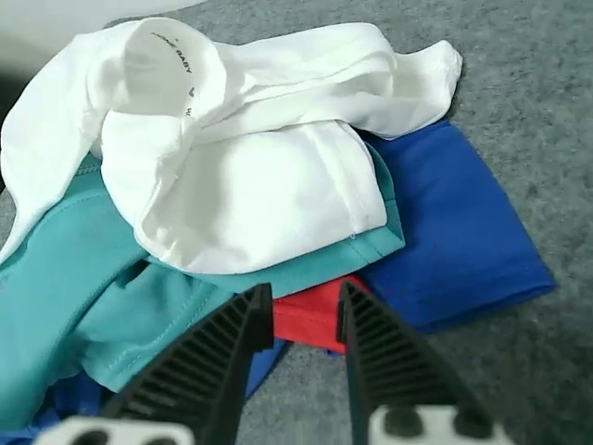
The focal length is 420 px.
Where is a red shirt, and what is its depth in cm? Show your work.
Location: (306, 320)
Edges: (310, 344), (325, 282)
Span in pixels = √((325 - 310)² + (344 - 282)²) = 64 px
Physical span ≈ 2.9 cm
Depth = focal length · physical span / span in pixels = 420 · 2.9 / 64 = 19.0 cm
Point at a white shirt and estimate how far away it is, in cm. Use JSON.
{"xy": [259, 167], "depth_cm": 19.0}
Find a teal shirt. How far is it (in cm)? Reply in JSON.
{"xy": [74, 277], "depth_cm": 17.7}
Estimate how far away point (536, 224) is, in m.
0.196
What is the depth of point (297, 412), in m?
0.196
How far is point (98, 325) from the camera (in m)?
0.175
